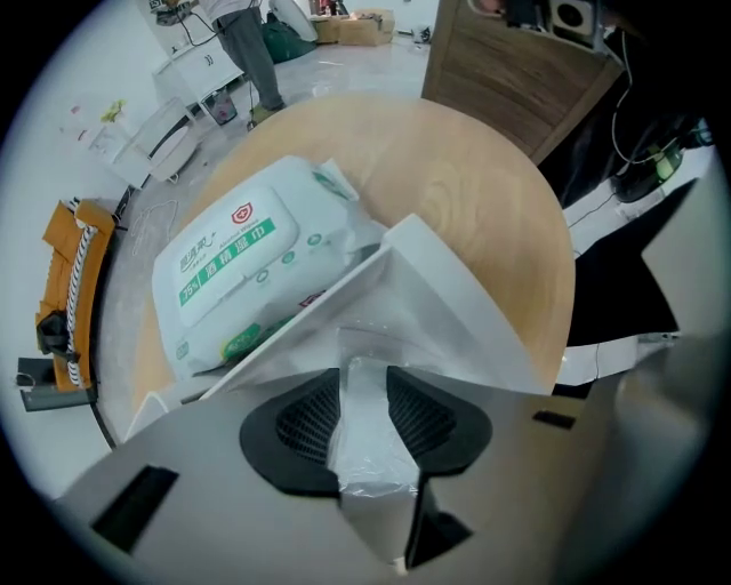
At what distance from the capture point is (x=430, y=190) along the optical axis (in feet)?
0.53

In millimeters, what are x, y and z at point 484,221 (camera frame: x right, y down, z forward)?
(127, -68, 151)

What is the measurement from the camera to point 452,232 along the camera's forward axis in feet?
0.50

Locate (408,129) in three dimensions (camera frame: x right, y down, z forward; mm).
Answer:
(59, -205, 174)

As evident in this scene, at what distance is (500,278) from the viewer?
0.468 feet

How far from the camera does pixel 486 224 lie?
0.15m

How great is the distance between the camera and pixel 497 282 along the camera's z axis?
143mm

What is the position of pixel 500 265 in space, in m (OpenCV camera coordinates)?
(0.136, -0.021, 0.143)

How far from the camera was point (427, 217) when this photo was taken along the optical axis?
15.9 cm

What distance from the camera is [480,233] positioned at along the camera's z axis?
0.15 metres

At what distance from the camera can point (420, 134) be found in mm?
173

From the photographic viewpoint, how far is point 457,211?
15.6cm
